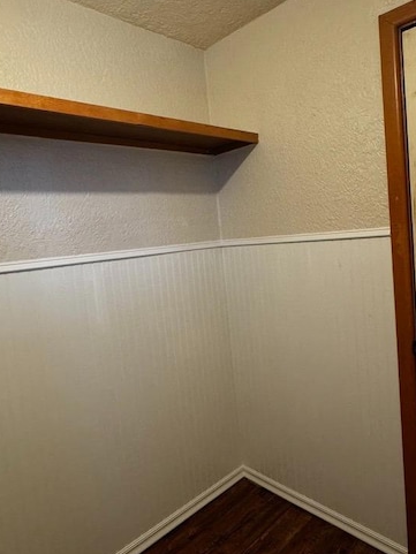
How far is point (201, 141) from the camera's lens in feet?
5.76

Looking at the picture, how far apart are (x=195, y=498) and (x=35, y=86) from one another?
80.9 inches

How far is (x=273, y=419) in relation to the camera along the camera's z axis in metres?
1.99

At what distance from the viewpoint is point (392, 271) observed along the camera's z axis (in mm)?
1437

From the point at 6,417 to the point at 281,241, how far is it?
1.35m

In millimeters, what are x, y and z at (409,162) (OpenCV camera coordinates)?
(747, -425, 1349)

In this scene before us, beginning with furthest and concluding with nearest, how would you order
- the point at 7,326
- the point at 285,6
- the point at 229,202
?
the point at 229,202
the point at 285,6
the point at 7,326

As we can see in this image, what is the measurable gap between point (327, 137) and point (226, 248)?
0.77m

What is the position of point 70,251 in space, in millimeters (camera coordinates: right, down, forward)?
(-559, -108, 1528)

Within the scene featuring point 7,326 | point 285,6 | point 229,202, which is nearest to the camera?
point 7,326

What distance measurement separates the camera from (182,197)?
191cm

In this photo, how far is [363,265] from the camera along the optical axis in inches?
60.0

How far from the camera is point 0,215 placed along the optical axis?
136 centimetres

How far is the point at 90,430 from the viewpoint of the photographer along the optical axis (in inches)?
62.3

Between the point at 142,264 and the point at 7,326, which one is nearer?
the point at 7,326

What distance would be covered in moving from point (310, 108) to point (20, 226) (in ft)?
4.23

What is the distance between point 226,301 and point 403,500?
119 centimetres

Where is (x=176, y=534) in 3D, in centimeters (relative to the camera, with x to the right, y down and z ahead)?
(-15, 124, 184)

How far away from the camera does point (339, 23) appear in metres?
1.46

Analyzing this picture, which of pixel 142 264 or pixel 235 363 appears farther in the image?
pixel 235 363

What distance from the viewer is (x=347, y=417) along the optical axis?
5.53 feet

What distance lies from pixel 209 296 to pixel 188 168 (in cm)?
69

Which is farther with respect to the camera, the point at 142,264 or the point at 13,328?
the point at 142,264
